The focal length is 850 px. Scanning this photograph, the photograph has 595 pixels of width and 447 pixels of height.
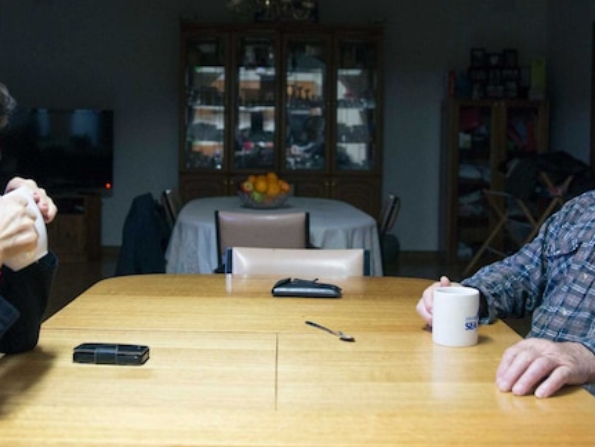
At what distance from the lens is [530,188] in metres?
6.45

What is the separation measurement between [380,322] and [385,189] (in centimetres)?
659

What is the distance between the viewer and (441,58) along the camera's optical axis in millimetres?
8169

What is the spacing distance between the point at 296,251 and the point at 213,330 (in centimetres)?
87

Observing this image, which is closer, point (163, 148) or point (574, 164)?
point (574, 164)

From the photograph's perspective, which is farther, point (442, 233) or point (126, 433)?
point (442, 233)

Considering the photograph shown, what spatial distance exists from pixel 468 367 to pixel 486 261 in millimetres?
6734

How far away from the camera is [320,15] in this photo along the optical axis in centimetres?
806

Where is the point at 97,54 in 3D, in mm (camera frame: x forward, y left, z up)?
(8056, 1940, 1637)

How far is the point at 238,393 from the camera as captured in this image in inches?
49.1

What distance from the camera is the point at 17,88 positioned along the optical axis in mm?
8083

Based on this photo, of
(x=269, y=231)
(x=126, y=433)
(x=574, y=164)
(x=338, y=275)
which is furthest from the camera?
(x=574, y=164)

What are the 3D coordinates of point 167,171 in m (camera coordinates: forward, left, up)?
(8.18, 1.26, 0.50)

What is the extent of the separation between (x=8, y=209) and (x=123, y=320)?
0.57 m

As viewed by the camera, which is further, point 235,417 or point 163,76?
point 163,76

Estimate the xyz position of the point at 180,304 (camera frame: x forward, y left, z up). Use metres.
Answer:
(1.87, 0.26, -0.18)

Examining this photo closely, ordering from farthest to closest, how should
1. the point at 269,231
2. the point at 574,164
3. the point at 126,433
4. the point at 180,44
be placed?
the point at 180,44 > the point at 574,164 > the point at 269,231 > the point at 126,433

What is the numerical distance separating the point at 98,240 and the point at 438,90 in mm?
3552

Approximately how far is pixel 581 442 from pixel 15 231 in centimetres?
79

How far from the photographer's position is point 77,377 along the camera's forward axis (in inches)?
51.9

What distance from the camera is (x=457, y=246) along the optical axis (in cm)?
805

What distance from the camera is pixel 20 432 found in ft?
3.54

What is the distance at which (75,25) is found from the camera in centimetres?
800
